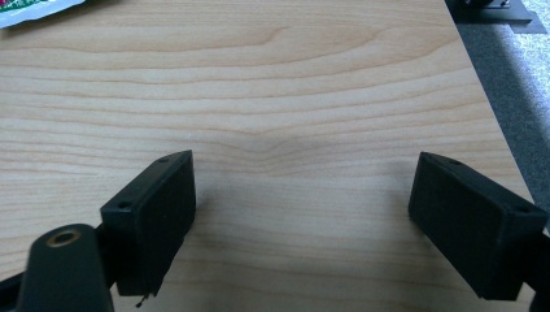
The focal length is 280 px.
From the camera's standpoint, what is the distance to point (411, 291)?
9.3 centimetres

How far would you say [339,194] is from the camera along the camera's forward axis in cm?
10.9

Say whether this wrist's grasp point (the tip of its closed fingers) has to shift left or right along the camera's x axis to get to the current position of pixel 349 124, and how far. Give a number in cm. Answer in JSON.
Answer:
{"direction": "right", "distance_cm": 2.4}

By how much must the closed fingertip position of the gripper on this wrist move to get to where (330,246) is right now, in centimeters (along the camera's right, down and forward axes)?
(1.1, 2.6, -1.2)

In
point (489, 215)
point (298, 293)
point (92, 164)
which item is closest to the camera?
point (489, 215)

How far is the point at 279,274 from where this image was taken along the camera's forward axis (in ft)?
0.315

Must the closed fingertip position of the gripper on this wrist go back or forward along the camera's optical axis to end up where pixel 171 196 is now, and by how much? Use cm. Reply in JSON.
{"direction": "back", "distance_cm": 3.7}

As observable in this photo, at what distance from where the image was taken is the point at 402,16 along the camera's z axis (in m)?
0.158

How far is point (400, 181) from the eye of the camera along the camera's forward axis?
11.2 cm

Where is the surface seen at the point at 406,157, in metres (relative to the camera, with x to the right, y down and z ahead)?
(0.055, 0.001, 0.116)

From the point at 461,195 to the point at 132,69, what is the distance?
145mm

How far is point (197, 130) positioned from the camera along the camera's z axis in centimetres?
12.2

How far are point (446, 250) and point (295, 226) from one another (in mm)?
48

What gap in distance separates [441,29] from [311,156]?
0.356 feet

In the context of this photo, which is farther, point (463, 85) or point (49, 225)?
point (463, 85)

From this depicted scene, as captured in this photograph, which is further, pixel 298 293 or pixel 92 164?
pixel 92 164

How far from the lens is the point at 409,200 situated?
0.108 meters

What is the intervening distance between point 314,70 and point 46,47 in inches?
5.44

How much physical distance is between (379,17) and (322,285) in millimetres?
142

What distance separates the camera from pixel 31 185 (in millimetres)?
111

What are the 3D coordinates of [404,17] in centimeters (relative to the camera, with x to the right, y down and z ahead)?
(7.3, -7.7, 15.7)

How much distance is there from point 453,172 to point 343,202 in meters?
0.041

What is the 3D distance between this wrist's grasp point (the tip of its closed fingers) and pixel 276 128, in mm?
23

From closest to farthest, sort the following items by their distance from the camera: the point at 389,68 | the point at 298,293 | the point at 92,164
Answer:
the point at 298,293, the point at 92,164, the point at 389,68

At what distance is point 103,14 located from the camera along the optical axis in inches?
6.14

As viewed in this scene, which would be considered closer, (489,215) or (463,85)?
(489,215)

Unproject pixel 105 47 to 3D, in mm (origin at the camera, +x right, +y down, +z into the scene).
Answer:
(-87, -56, 145)
